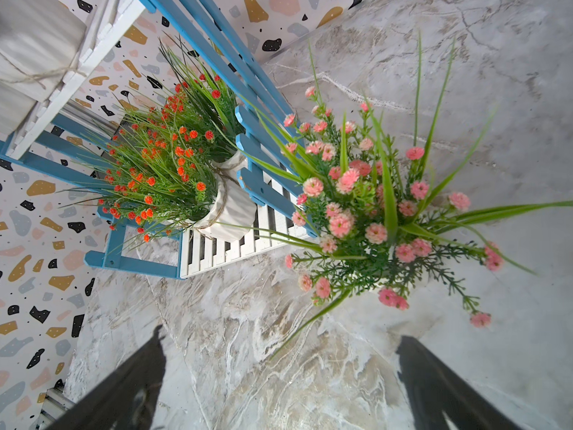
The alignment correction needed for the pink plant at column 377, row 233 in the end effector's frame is 5.0 cm to the right and 2.1 cm up.
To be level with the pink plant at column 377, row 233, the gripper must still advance 5.0 cm.
